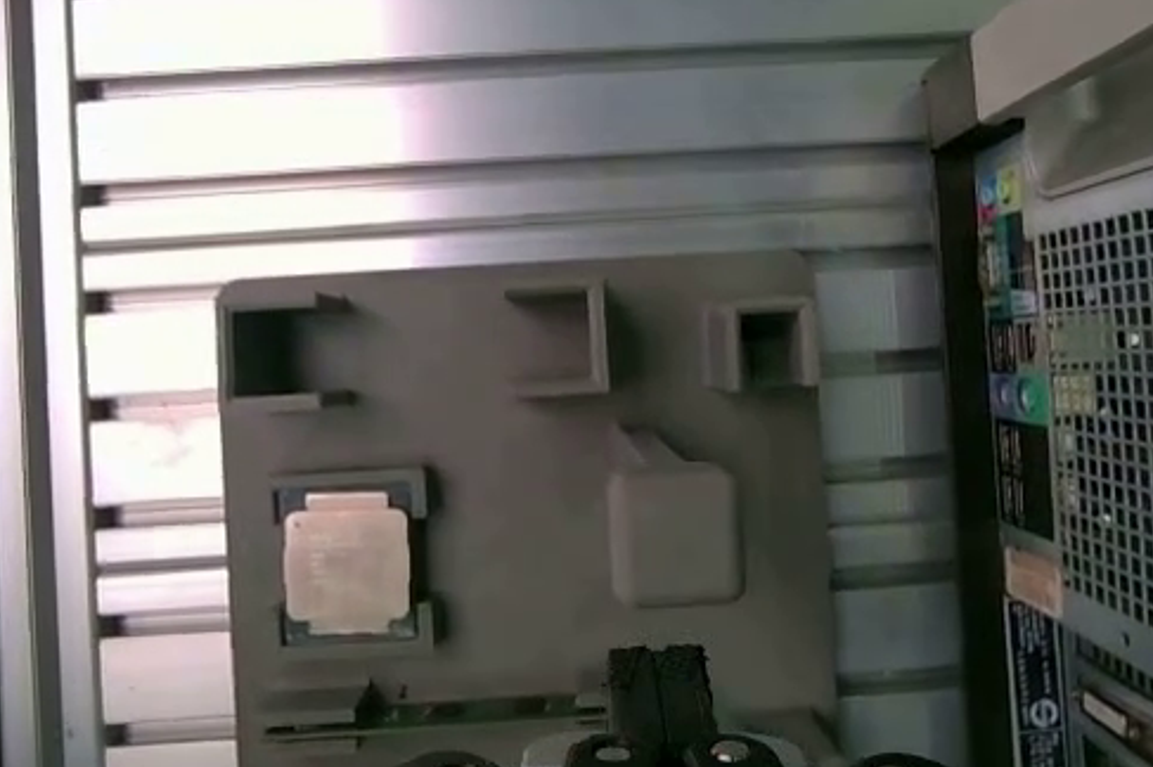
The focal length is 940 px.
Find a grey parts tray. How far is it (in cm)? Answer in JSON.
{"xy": [500, 474], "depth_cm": 34.1}
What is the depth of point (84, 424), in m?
0.346
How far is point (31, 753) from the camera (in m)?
0.340
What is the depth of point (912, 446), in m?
0.351
